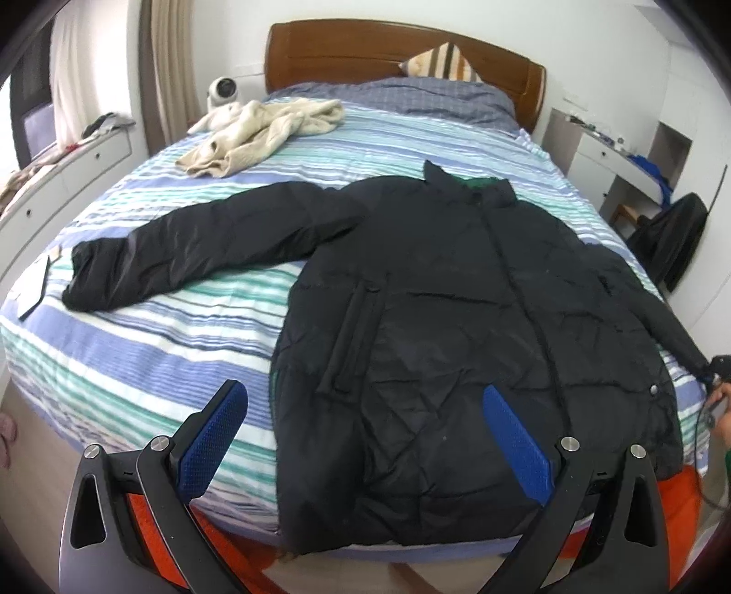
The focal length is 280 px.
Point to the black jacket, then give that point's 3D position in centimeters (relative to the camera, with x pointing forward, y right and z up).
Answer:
[457,320], at (26.5, 9.2, -1.6)

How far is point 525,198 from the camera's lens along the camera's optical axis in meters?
0.611

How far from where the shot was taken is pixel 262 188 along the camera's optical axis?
40.6 cm

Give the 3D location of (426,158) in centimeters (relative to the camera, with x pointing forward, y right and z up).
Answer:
(69.5, 17.5, 40.1)

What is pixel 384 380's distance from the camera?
21.6 centimetres

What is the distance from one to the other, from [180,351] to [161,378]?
0.118 feet

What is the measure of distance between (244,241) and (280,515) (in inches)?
11.76

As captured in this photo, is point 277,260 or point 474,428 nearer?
point 474,428

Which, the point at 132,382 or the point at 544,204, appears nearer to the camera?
the point at 132,382

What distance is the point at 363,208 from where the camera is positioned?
40.6cm

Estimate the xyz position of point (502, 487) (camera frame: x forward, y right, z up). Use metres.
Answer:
(0.148, 0.097, -0.127)

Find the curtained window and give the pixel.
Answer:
(78,69)

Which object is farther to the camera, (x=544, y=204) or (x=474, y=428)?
(x=544, y=204)

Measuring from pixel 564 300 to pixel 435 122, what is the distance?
1.098 m

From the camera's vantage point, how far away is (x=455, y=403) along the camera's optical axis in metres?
0.197

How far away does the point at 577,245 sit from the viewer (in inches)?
17.47

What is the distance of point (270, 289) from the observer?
1.012 feet

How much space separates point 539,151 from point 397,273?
1.327 meters

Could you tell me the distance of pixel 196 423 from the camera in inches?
2.87

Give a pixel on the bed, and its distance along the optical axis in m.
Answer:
(137, 343), 0.233 m
